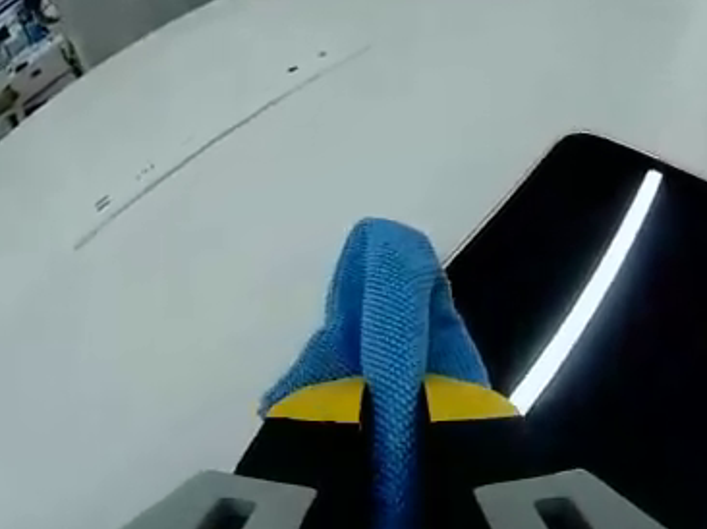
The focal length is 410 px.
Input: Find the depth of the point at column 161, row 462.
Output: Around 14.2 centimetres.
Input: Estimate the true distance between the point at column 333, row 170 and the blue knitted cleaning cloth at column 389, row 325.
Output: Around 13.2 centimetres.
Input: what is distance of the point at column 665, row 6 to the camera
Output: Around 28.4 centimetres.
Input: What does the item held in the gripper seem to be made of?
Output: It seems to be made of a soft, textured woven or knitted fabric.
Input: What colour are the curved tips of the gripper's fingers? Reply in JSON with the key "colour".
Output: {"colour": "yellow"}
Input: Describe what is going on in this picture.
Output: A gripper is holding a piece of textured fabric over a smooth, pale surface. To the right is a glossy dark panel with rounded corners and a bright streak of light reflected in it. Some cluttered equipment is visible in the top left corner.
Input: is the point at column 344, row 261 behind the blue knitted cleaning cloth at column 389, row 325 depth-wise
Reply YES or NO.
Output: YES.
